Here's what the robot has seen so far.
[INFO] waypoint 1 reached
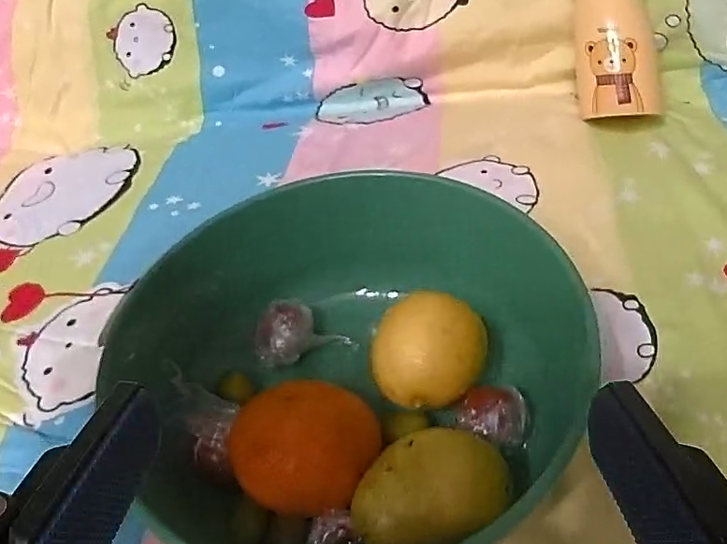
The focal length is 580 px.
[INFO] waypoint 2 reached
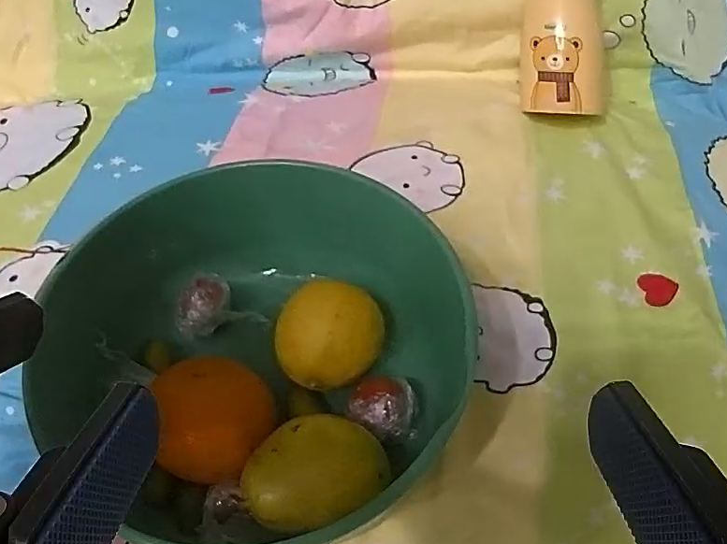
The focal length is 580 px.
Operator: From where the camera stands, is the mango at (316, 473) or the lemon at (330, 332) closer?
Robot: the mango
